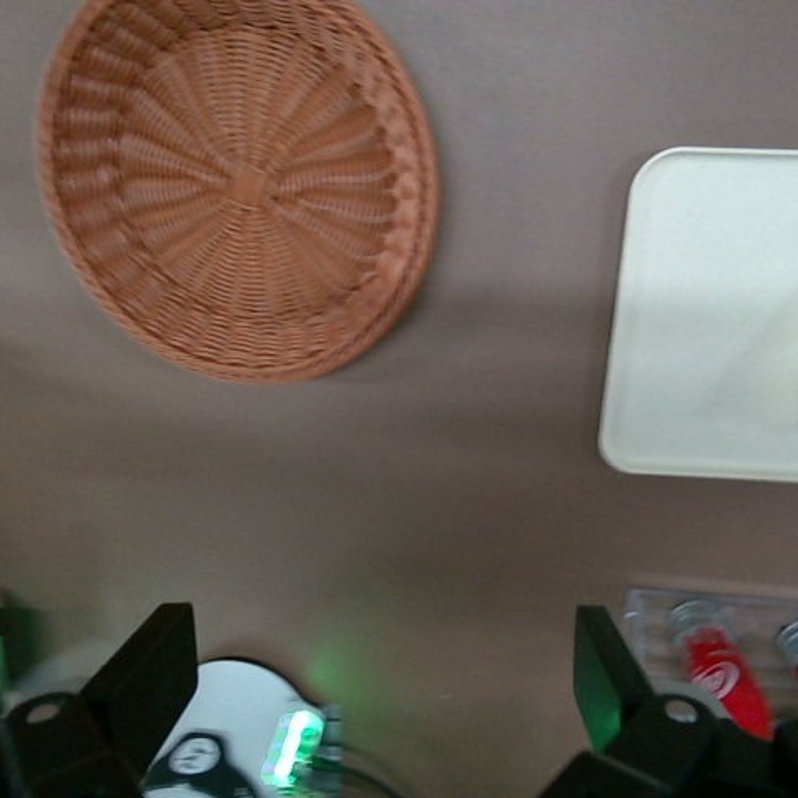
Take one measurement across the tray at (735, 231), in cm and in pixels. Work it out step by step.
Physical size ≈ 27.1 cm
Opposite edges: (781, 479), (789, 152)
Size in pixels = √((789 − 781)² + (479 − 152)²) = 327 px
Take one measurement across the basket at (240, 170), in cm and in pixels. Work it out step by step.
Physical size ≈ 29.2 cm
Opposite edges: (42, 191), (438, 191)
Size in pixels = 438 − 42 = 396 px
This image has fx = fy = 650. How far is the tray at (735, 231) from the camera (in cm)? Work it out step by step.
Distance from the camera = focal length × physical size / size in pixels = 650 × 27.1 / 327 = 53.9 cm
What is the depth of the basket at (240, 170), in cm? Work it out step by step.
Distance from the camera = focal length × physical size / size in pixels = 650 × 29.2 / 396 = 47.9 cm
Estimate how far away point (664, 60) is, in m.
0.45
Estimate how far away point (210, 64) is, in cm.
46.6
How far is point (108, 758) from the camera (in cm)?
8.8
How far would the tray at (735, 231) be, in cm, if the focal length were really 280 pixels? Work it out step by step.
Distance from the camera = focal length × physical size / size in pixels = 280 × 27.1 / 327 = 23.2 cm
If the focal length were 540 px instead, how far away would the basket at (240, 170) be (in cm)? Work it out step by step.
Distance from the camera = focal length × physical size / size in pixels = 540 × 29.2 / 396 = 39.8 cm
